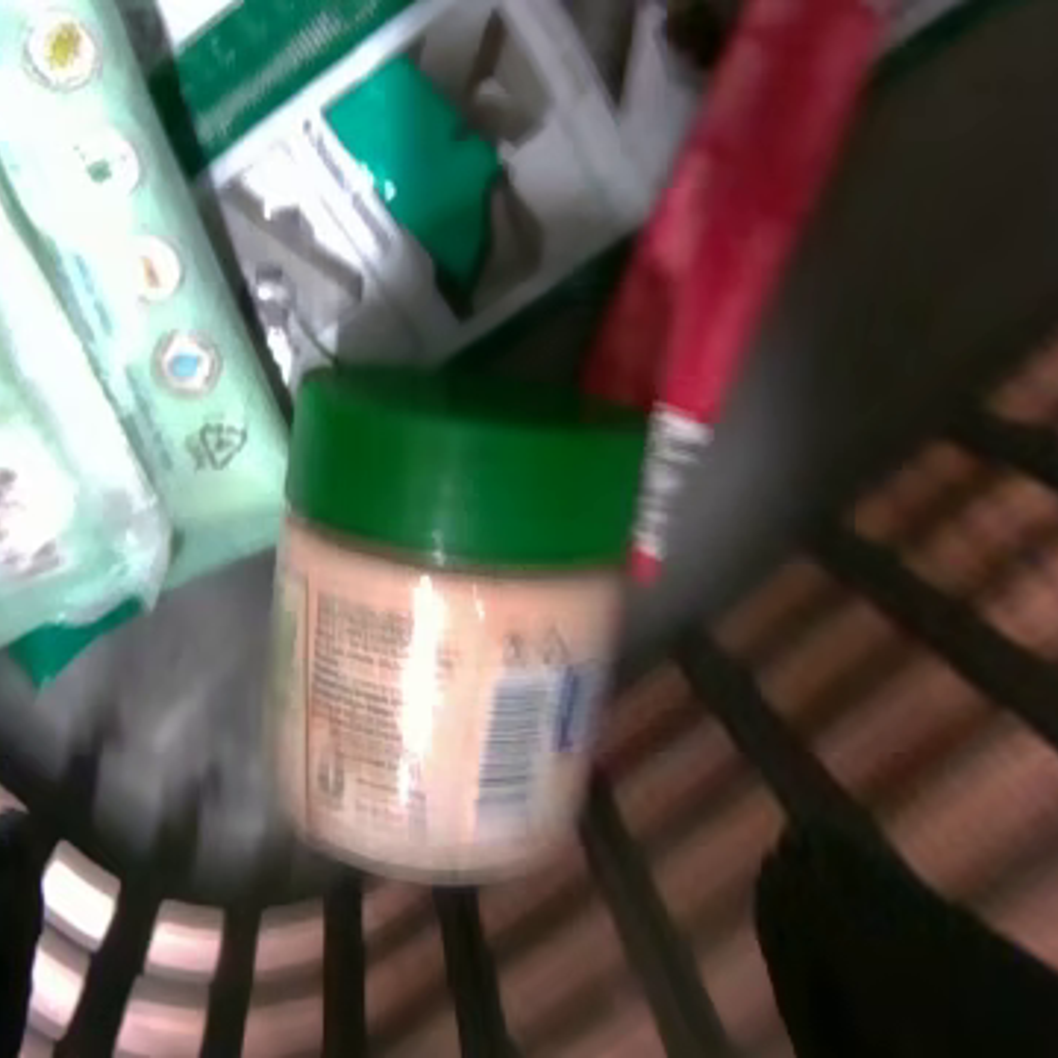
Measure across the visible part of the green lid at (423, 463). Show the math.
True size ≈ 5.9 cm
Edge pixels: (292, 446), (635, 492)
Size in the image = √((635 - 292)² + (492 - 446)²) = 346 px
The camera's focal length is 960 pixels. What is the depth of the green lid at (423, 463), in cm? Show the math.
Distance = focal length · true size / size in the image = 960 · 5.9 / 346 = 16.4 cm
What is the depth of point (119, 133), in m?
0.170
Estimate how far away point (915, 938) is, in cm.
6.8
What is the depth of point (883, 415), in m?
0.210
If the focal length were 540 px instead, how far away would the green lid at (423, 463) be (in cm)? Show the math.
Distance = focal length · true size / size in the image = 540 · 5.9 / 346 = 9.2 cm
